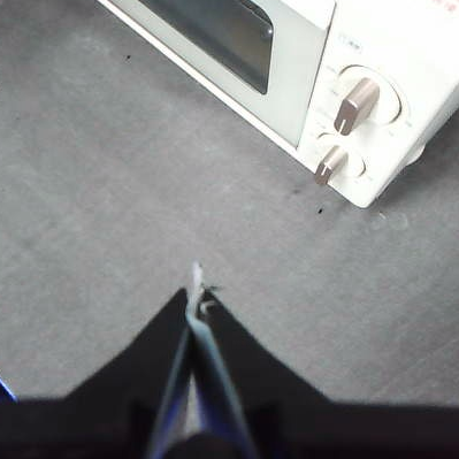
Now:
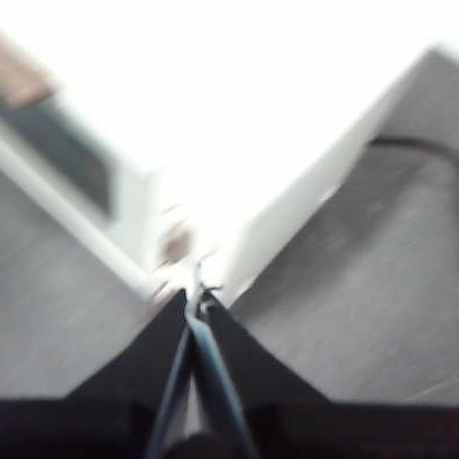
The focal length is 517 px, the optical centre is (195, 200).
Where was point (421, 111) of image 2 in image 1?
out of view
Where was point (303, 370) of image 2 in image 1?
out of view
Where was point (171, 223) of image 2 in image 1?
[353, 81]
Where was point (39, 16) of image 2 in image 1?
out of view
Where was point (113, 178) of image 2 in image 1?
[279, 34]
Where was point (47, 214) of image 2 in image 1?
[188, 84]
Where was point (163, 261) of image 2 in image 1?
[342, 126]
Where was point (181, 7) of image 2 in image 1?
out of view
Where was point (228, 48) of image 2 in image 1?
out of view
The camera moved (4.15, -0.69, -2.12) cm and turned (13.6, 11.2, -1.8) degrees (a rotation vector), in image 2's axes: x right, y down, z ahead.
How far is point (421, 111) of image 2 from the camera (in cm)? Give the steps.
In image 1: out of view, so can't triangulate
Depth ≈ 60.2 cm
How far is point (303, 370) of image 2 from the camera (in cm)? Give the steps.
In image 1: out of view, so can't triangulate
Depth ≈ 42.3 cm
